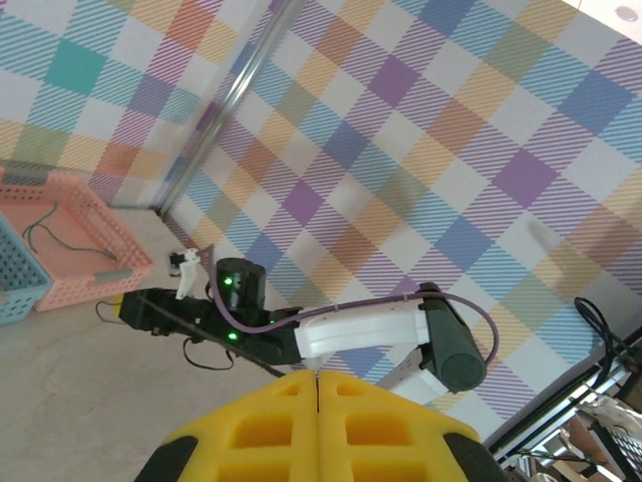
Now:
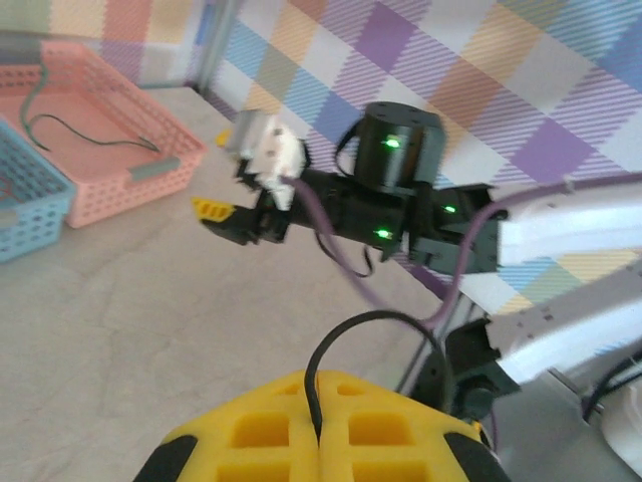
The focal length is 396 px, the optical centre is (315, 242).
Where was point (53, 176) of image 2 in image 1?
[38, 272]
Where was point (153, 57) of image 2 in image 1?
[129, 187]
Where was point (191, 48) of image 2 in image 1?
[160, 183]
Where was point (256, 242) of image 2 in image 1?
[174, 337]
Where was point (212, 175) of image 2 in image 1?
[155, 283]
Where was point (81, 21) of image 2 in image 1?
[82, 160]
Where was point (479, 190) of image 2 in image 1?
moved
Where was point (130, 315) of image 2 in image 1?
[67, 383]
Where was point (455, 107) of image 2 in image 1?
[347, 258]
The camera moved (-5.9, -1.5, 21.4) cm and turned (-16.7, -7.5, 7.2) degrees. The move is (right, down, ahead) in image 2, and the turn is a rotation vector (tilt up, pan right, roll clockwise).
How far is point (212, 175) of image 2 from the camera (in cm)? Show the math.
In image 1: (155, 283)
Lens distortion: small
Without the rotation = (155, 283) rotated by (16.7, 7.5, -7.2) degrees = (211, 183)
Parallax in y = 183 − 175 = 8 px, too small to triangulate
Estimated depth ≈ 67.9 cm
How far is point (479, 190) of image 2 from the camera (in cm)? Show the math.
In image 1: it moved, so can't triangulate
Estimated depth ≈ 36.2 cm
